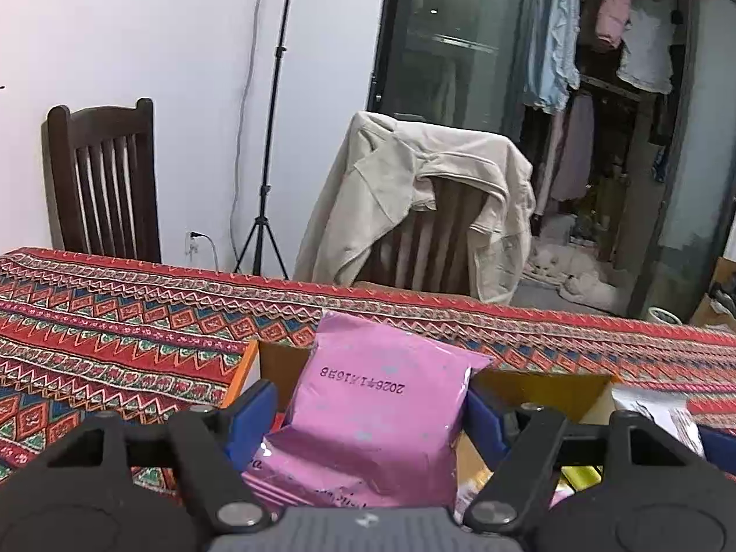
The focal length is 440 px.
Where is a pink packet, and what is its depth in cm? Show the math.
Location: (372, 417)
Opposite edges: (290, 404), (455, 442)
Span in pixels = sqrt((455 - 290)^2 + (442 - 404)^2) = 169 px
Physical span ≈ 5.4 cm
Distance from the camera = focal length * physical span / span in pixels = 440 * 5.4 / 169 = 14.1 cm
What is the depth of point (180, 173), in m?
1.204
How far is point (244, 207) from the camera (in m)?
1.706
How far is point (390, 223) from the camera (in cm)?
108.8
